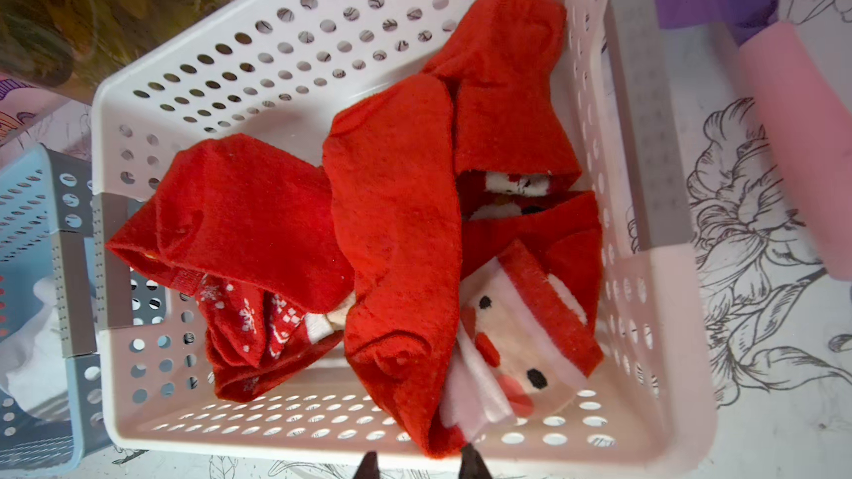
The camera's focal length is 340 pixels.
1. Please tell me how long the soft red sock at (386, 149) is. I need it in millimeters. No need to be exact.
~159 mm
